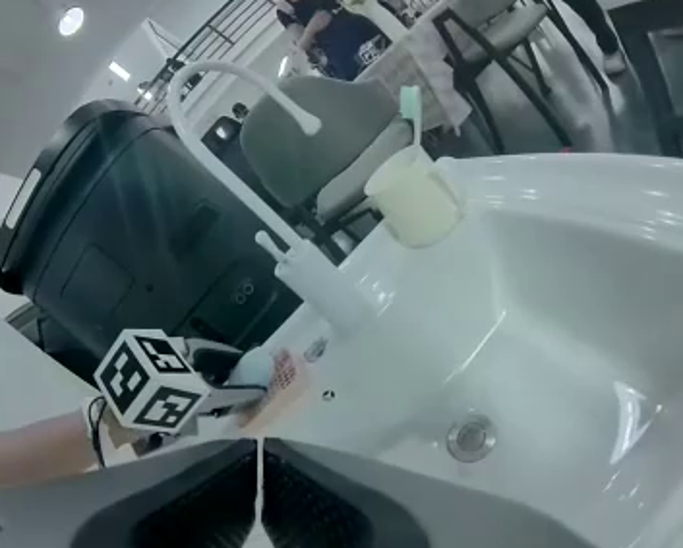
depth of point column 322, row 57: 165.3 centimeters
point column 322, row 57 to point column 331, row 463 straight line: 212.5 centimeters
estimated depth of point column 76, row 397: 35.4 centimeters
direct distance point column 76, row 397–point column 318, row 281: 48.7 centimeters
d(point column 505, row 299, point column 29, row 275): 87.2 centimeters
